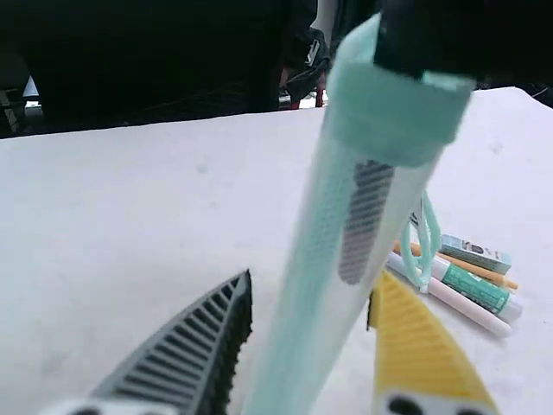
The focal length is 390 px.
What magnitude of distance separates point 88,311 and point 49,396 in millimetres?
58

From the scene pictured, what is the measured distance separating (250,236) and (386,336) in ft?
0.807

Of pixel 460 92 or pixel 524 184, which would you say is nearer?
pixel 460 92

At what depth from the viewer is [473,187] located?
414mm

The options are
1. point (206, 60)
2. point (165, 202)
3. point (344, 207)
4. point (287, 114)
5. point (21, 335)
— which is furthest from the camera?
point (206, 60)

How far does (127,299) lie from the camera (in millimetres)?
282

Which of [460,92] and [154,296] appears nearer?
[460,92]

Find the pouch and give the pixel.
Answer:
[346, 225]

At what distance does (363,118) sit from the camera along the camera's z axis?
8.0cm

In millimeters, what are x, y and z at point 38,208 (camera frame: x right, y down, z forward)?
(-208, 1, 341)

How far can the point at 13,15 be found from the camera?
19.49 inches

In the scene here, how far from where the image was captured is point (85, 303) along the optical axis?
276 mm

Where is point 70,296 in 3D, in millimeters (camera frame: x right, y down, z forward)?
(-147, 63, 279)

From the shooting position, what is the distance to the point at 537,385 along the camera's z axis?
25.5 centimetres

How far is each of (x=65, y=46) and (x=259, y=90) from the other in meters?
0.314

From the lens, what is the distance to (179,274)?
0.302 m

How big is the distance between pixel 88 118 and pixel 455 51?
0.656m

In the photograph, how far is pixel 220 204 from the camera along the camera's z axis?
0.367m
